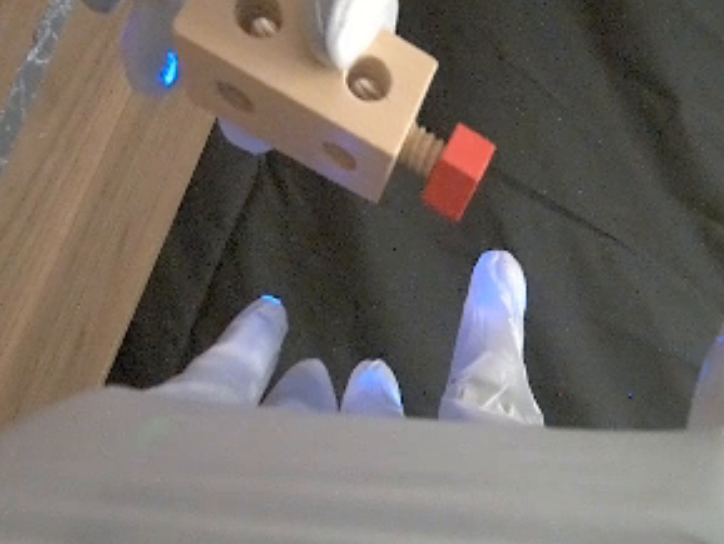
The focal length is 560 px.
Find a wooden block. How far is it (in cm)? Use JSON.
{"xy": [271, 78], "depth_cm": 13.9}
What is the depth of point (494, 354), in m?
0.142
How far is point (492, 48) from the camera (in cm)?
60.5
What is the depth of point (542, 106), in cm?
61.6
